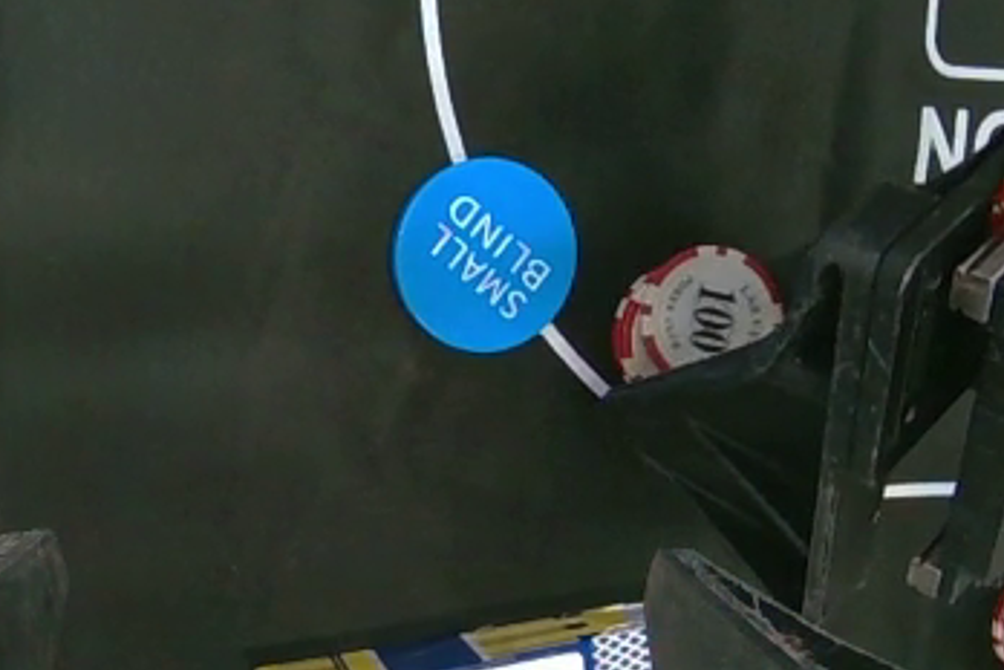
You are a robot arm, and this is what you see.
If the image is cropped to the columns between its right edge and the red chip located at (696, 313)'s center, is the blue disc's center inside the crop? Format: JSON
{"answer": "no"}
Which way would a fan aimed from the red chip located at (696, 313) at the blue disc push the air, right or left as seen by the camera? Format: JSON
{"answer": "left"}
